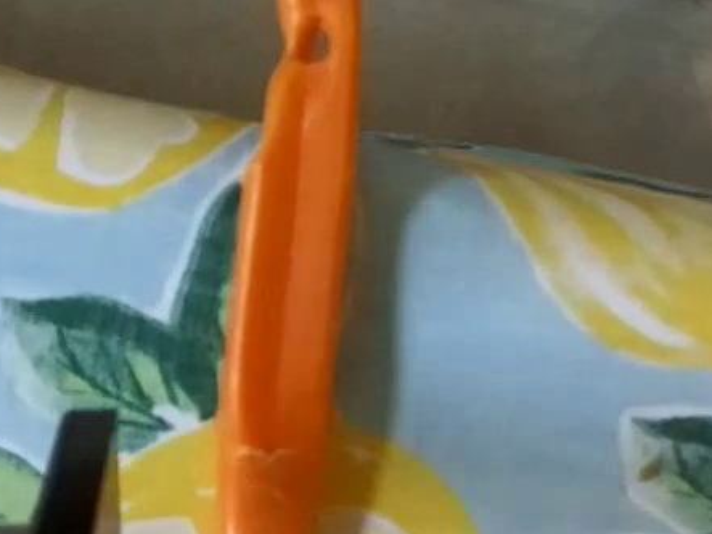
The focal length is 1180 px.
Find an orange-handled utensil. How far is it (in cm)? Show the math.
Pixel: (275, 417)
Opposite edges: (231, 301), (339, 314)
Size in pixels = √((339 - 231)² + (314 - 301)²) = 109 px
Physical size ≈ 1.6 cm
Depth = focal length × physical size / size in pixels = 1180 × 1.6 / 109 = 17.3 cm
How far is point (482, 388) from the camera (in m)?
0.20
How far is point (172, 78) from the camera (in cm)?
91.8
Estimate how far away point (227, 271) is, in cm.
18.8
